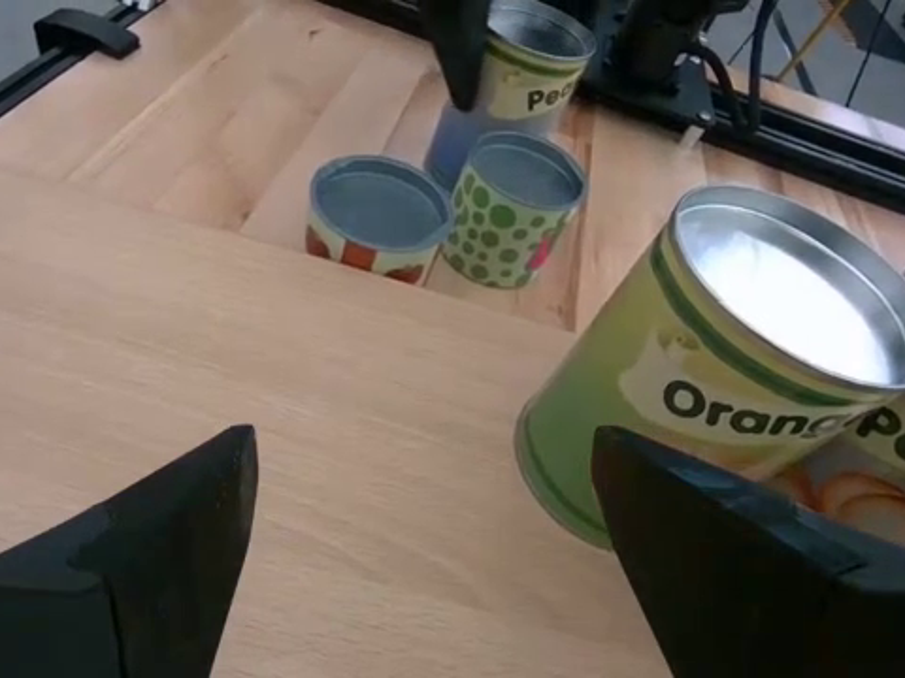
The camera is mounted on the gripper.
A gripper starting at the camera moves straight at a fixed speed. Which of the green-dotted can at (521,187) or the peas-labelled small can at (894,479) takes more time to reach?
the green-dotted can
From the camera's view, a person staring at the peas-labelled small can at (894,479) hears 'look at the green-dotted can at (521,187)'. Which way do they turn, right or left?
left
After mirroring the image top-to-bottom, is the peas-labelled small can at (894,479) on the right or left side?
right
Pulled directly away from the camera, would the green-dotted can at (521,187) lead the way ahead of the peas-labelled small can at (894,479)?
yes
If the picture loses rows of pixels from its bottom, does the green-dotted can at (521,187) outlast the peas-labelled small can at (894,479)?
yes
